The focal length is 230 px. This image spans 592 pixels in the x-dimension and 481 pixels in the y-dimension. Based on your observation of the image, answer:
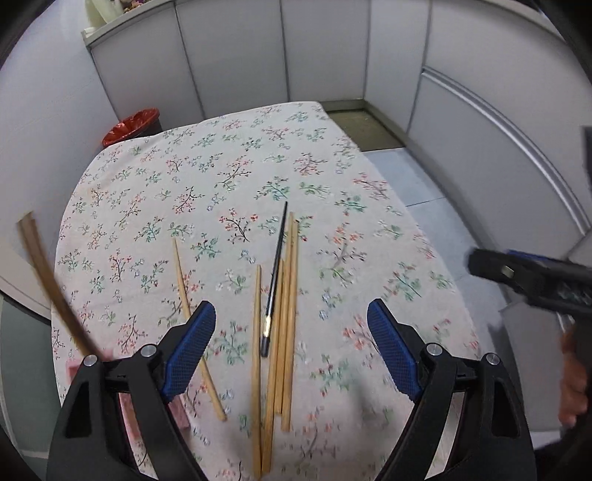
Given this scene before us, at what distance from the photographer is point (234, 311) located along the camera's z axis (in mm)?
233

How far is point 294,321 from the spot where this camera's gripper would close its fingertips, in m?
0.100

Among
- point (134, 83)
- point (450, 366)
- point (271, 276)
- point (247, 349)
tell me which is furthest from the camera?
point (134, 83)

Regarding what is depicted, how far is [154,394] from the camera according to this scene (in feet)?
0.167

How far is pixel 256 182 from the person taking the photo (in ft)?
1.082

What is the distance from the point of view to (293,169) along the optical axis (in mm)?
341

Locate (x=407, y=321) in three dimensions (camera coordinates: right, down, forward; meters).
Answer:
(0.122, 0.081, 0.208)

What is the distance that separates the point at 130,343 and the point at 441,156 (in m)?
0.951

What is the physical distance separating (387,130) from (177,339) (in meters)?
1.169

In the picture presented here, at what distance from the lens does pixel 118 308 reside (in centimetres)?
23.6

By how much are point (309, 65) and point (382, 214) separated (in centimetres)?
90.1

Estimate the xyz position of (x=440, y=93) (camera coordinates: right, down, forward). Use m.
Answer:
(0.489, -0.496, 0.503)

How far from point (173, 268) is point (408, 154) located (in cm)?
96.6

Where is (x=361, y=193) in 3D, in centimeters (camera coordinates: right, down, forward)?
(9.8, -7.3, 30.6)

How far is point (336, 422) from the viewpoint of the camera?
0.533 feet

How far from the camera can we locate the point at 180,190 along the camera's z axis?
33.7cm

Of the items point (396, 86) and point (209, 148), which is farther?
point (396, 86)

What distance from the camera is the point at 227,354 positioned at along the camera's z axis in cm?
20.8

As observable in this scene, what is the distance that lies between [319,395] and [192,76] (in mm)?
1074

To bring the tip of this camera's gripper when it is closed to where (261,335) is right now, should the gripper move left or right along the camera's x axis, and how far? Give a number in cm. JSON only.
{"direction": "left", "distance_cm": 3.1}

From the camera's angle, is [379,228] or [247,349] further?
[379,228]

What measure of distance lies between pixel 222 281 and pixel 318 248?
0.387 feet

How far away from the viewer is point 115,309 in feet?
0.772

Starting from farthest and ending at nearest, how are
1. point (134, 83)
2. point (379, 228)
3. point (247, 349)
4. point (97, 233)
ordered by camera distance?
1. point (134, 83)
2. point (97, 233)
3. point (379, 228)
4. point (247, 349)

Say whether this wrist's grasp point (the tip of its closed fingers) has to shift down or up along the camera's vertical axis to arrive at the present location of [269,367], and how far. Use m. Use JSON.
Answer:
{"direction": "down", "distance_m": 0.085}

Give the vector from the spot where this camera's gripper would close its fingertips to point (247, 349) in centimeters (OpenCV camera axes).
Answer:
(-4.4, 7.1, 8.0)

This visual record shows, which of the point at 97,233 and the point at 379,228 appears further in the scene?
the point at 97,233
